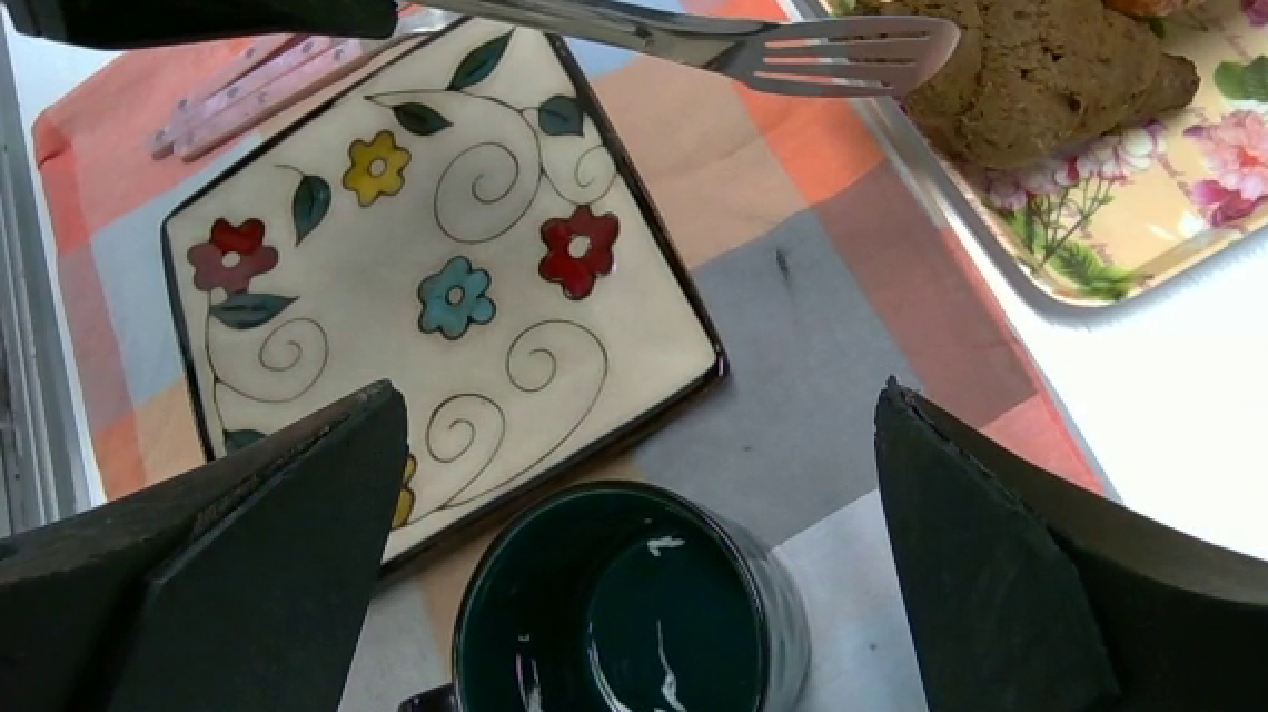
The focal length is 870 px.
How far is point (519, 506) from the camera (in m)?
0.312
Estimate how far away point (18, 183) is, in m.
0.481
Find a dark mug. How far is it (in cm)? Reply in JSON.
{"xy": [621, 664], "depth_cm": 28.7}
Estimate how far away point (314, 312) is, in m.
0.379
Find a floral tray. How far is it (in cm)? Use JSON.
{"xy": [1211, 185], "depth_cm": 28.9}
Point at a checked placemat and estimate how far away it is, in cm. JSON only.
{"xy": [855, 297], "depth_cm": 31.5}
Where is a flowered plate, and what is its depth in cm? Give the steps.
Location: (443, 241)
Opposite edges: (196, 423), (635, 173)
Apparent span = √((635 - 196)² + (423 - 173)²) = 505 px
Physical span ≈ 21.7 cm
Depth = focal length × physical span / apparent span = 870 × 21.7 / 505 = 37.4 cm
